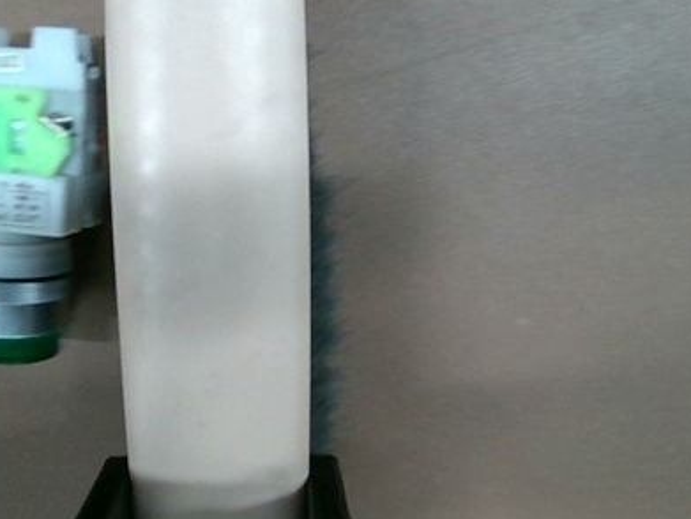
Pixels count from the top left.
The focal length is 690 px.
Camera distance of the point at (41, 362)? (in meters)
0.187 meters.

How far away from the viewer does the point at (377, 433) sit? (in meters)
0.191 meters.

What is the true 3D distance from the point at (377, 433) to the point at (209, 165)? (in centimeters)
9.9 centimeters.

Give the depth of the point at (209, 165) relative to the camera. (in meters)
0.124 meters.

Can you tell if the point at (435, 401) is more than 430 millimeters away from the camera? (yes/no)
No.

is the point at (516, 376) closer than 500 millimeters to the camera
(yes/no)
Yes.

